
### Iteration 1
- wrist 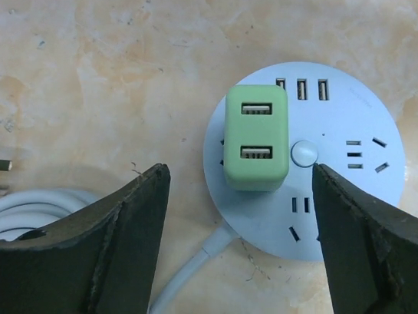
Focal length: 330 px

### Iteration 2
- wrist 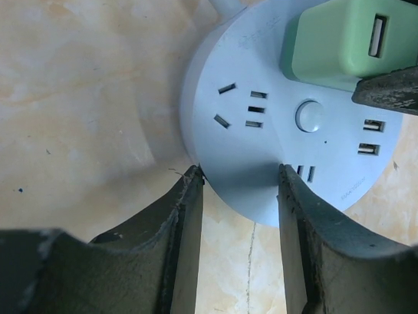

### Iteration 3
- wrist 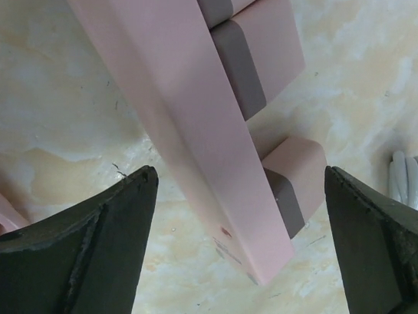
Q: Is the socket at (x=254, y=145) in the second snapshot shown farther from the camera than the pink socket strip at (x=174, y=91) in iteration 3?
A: Yes
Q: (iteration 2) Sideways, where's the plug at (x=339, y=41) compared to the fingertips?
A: Right by 29 millimeters
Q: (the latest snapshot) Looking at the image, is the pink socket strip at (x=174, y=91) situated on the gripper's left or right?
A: Left
